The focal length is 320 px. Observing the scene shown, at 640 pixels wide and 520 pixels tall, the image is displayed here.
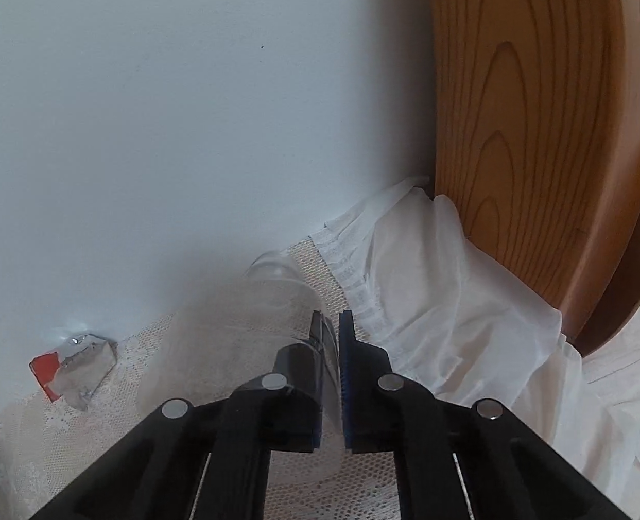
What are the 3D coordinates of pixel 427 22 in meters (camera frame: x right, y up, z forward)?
(0.054, 0.120, 0.122)

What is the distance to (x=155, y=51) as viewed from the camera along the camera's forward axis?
9.0cm

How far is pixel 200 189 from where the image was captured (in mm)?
144

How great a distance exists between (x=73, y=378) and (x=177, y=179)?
14.1 centimetres

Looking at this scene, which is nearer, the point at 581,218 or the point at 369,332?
the point at 581,218

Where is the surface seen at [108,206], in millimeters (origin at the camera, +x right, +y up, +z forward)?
(-101, 24, 126)

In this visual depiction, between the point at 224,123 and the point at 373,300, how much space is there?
116mm

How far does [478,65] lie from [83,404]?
306 mm

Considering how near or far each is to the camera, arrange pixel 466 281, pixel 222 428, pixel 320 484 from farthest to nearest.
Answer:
pixel 466 281 > pixel 320 484 > pixel 222 428

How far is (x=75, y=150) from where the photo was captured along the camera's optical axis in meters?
0.100

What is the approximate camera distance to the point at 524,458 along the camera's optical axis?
51 millimetres

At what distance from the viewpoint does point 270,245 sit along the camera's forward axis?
18.7 cm

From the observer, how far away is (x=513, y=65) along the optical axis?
3.11 inches

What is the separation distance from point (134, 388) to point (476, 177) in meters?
0.234

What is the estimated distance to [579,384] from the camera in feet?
0.348

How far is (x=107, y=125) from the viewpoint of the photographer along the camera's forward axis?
0.333ft

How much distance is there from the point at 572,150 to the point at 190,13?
147 mm

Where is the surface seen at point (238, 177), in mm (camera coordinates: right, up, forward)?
(-40, 40, 149)

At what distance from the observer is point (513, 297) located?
136 mm

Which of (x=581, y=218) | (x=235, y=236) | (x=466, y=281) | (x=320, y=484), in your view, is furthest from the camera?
(x=235, y=236)

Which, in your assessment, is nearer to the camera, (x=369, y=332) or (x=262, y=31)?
(x=262, y=31)

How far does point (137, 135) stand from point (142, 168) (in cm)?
1.6

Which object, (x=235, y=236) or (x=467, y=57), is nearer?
(x=467, y=57)
